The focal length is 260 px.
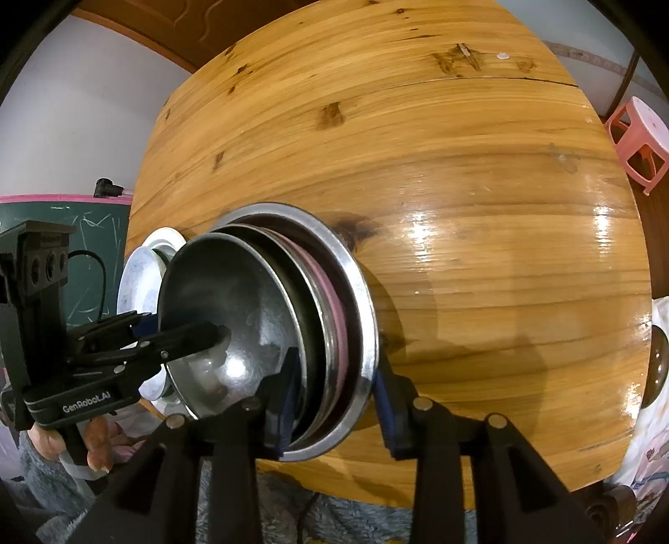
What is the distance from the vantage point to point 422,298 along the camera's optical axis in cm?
14.4

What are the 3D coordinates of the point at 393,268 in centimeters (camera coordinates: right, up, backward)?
(3.5, 1.2, -15.3)

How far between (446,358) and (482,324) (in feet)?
0.095

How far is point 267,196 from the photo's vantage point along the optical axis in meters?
0.199

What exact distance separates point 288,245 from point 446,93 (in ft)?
0.561

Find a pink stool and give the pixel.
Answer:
(640, 142)

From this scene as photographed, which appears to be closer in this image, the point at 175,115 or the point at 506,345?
the point at 506,345

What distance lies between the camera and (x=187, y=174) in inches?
10.42

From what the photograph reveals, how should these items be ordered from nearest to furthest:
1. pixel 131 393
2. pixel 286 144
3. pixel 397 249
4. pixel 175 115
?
pixel 131 393 < pixel 397 249 < pixel 286 144 < pixel 175 115

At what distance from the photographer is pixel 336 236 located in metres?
0.112

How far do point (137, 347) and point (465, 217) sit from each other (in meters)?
0.203

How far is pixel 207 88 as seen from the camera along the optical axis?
0.287 metres

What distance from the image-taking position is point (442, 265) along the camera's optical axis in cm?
14.0

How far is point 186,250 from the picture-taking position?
0.123 metres

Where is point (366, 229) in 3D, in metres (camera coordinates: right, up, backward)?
(0.020, 0.038, -0.162)

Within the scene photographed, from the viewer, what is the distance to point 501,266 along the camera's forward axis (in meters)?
0.125

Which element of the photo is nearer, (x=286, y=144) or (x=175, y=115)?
(x=286, y=144)

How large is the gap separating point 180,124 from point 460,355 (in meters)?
0.494
